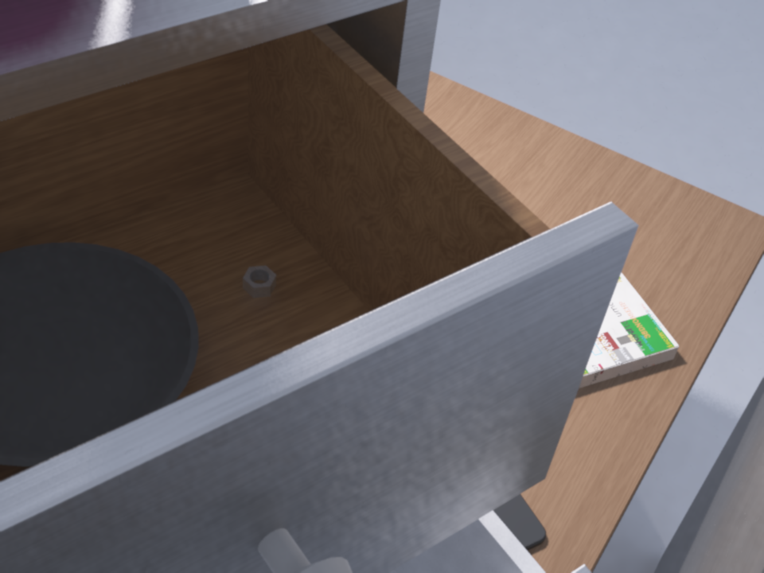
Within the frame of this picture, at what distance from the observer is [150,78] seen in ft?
1.473

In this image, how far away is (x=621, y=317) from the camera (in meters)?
1.133

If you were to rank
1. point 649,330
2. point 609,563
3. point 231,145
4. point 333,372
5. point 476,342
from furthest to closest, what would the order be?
point 609,563
point 649,330
point 231,145
point 476,342
point 333,372

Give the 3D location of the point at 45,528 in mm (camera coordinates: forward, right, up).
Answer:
(237, -76, -54)

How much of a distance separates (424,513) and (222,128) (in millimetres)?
218

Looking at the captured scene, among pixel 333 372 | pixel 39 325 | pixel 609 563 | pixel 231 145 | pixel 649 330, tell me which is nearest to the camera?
pixel 333 372

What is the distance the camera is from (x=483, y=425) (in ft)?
1.133

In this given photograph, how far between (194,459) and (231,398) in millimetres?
17

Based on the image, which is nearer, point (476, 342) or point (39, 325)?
point (476, 342)

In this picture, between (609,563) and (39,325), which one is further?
(609,563)

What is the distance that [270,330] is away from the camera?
45.4cm

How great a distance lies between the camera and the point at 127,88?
44.5 centimetres

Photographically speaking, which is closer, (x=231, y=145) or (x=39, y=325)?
(x=39, y=325)

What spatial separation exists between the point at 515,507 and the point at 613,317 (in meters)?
0.265

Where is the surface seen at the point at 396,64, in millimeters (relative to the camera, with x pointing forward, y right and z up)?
(409, 6, 86)

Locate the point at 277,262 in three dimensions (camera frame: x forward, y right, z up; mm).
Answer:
(482, -48, 11)

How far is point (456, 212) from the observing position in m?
0.379

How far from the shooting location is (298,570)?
0.294 m

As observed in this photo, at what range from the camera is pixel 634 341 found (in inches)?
43.76

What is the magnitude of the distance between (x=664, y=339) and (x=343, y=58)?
79.0 cm

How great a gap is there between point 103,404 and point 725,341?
1.959 m

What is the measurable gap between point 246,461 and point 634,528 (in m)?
1.703

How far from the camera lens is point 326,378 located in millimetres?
267
